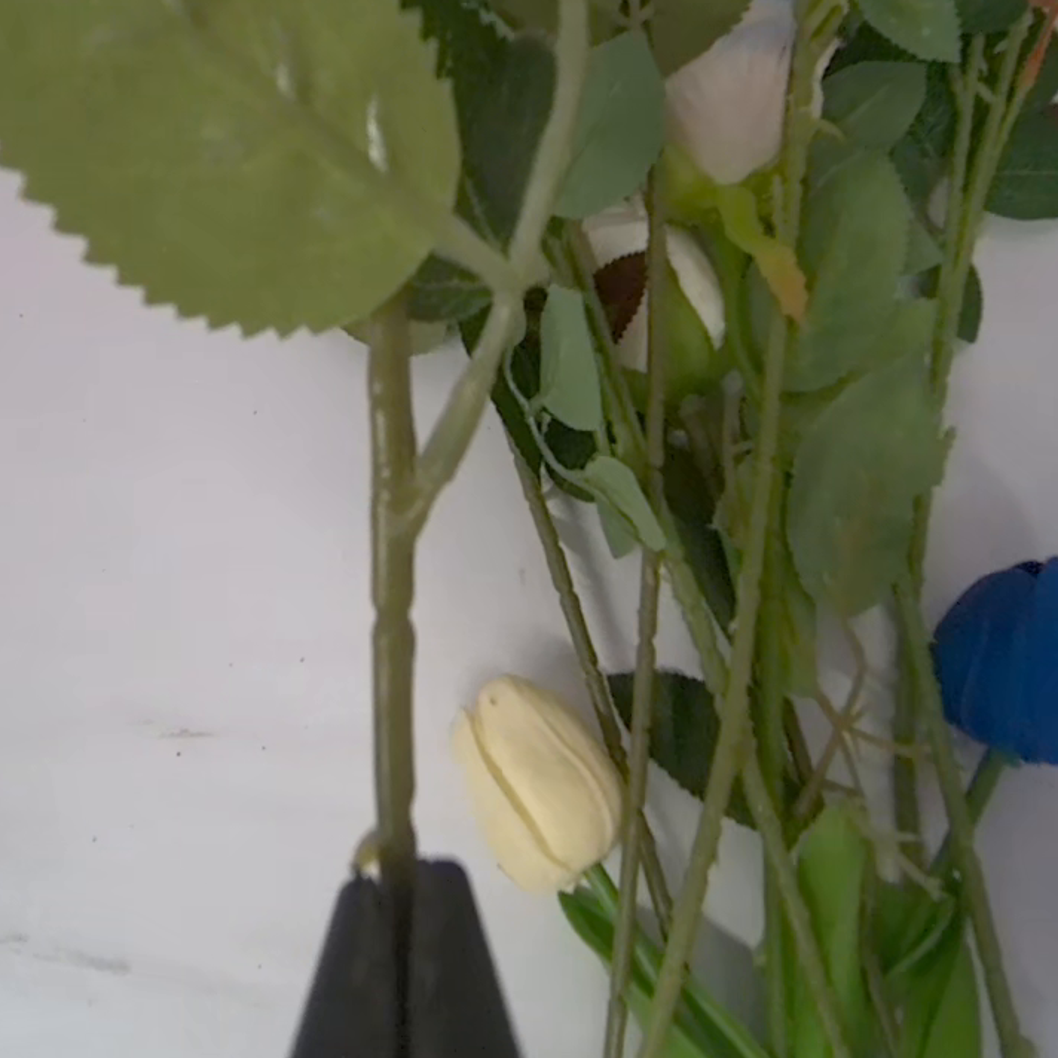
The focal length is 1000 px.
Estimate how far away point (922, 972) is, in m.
0.215
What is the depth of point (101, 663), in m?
0.273
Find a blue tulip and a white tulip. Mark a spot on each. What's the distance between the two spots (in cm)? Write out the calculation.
Blue tulip: pixel (1018, 638), depth ≈ 22.3 cm
White tulip: pixel (532, 763), depth ≈ 22.5 cm
Offset across the image ≈ 11.2 cm
Depth offset = 22.5 − 22.3 = 0.2 cm
Distance = √(offset across the image² + depth offset²) = √(11.2² + 0.2²) = 11.2 cm
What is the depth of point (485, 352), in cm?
10.1
